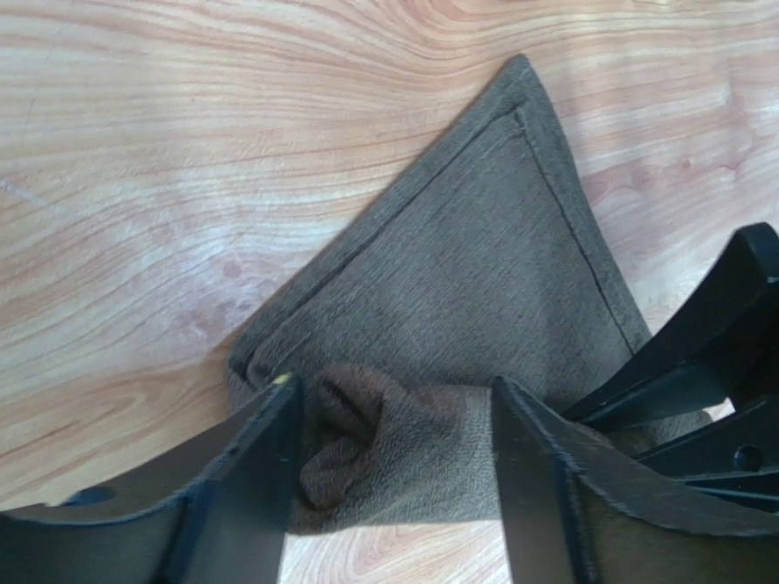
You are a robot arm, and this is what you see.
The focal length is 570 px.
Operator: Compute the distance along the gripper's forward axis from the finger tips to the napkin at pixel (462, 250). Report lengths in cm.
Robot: 8
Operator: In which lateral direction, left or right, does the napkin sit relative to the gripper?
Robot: right
